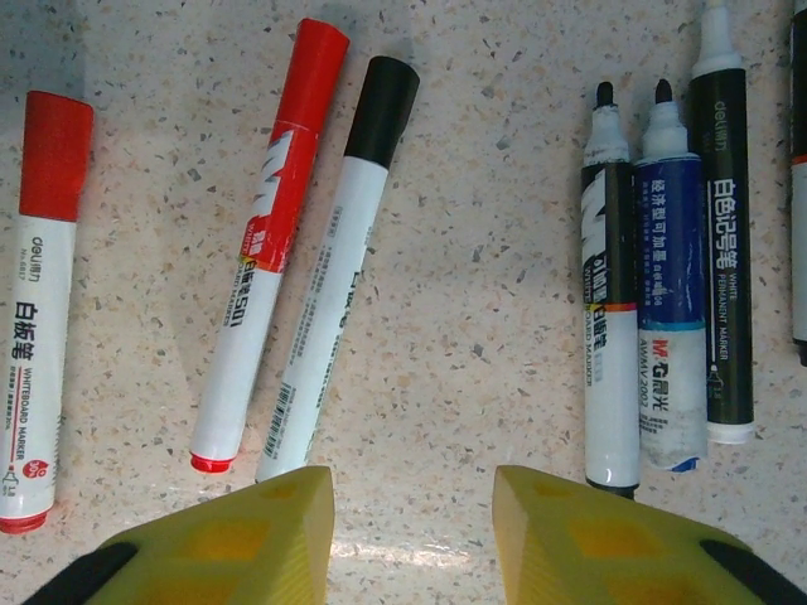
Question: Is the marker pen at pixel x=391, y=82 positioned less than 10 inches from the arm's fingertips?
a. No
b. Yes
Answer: b

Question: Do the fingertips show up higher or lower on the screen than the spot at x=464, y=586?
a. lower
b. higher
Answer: b

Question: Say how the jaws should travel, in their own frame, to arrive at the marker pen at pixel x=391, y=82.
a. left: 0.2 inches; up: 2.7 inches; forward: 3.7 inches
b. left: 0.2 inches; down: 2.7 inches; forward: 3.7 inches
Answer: a

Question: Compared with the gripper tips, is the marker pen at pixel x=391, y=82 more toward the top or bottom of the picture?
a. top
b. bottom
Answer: a

